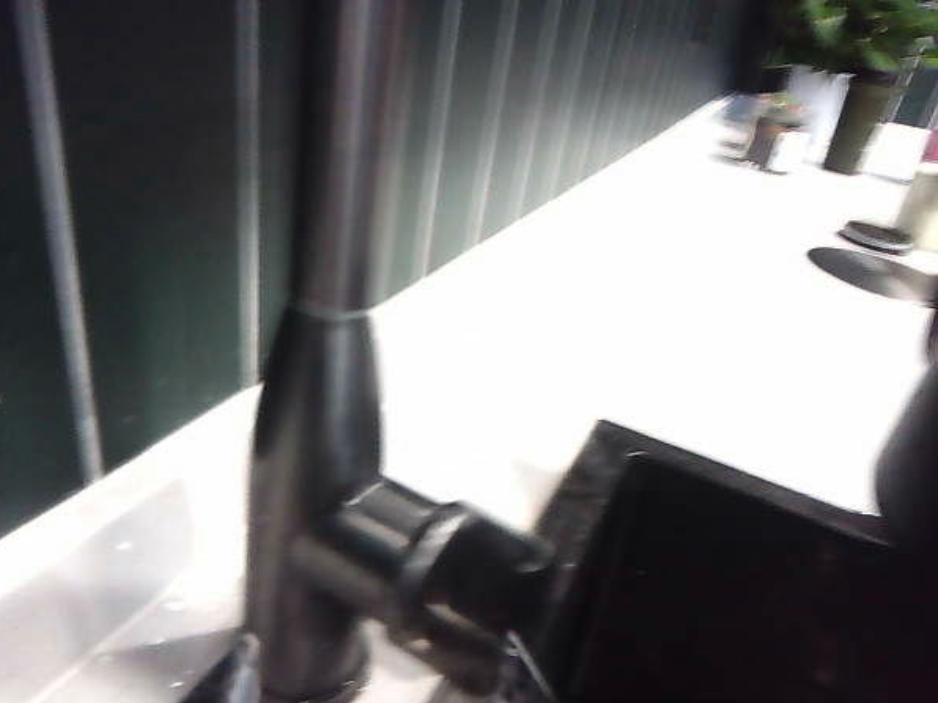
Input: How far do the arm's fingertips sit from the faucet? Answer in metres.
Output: The fingertips are 0.100 m from the faucet.
